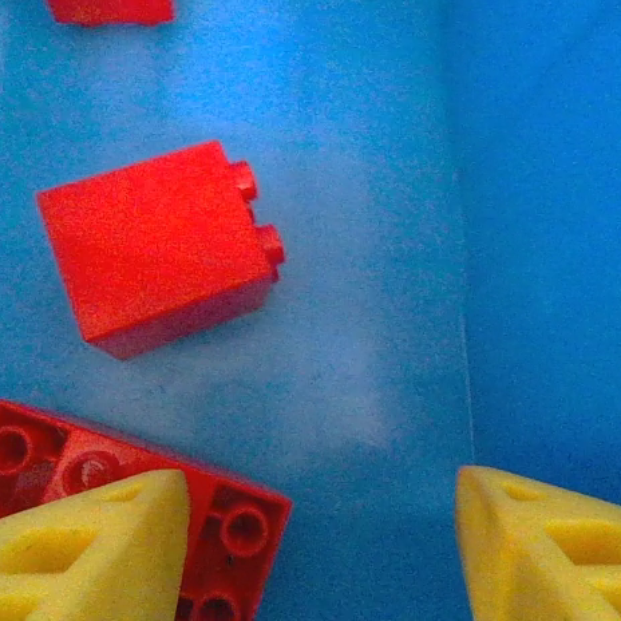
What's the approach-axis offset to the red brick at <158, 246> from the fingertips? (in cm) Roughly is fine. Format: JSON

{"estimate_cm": 3}

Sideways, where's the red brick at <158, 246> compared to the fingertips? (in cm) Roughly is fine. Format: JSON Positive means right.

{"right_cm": -3}

